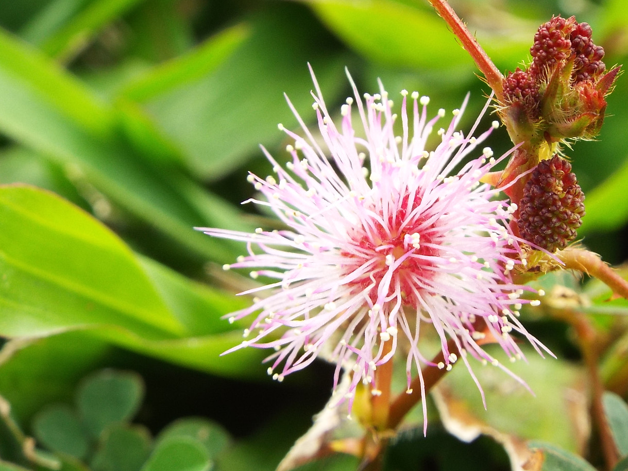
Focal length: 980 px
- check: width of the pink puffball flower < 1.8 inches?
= yes
